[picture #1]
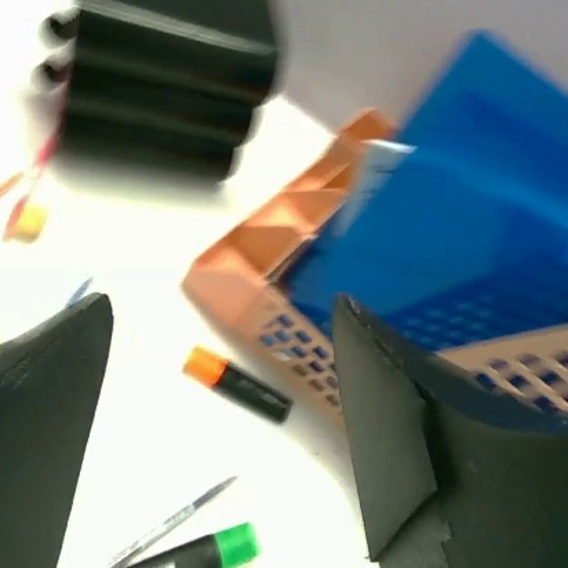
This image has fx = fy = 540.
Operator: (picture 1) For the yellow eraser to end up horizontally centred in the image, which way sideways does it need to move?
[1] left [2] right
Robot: [2] right
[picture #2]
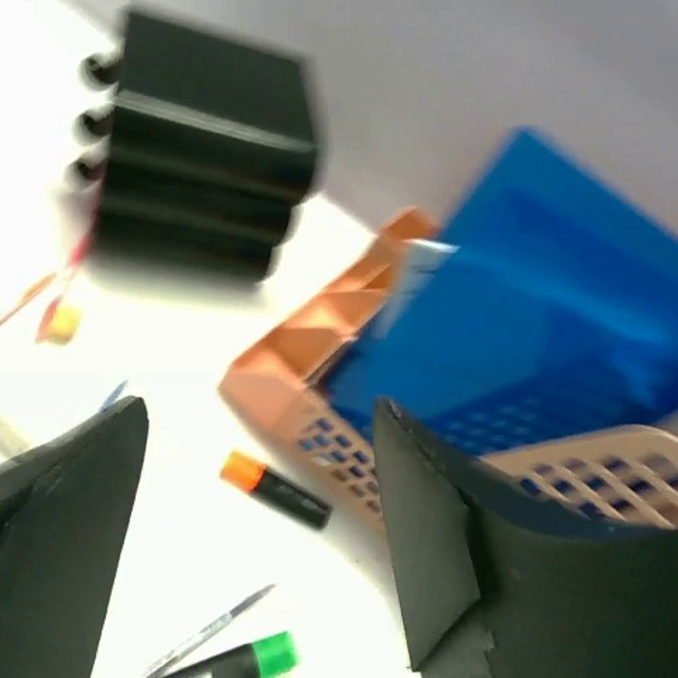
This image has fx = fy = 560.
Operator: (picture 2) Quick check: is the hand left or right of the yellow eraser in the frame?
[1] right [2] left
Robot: [1] right
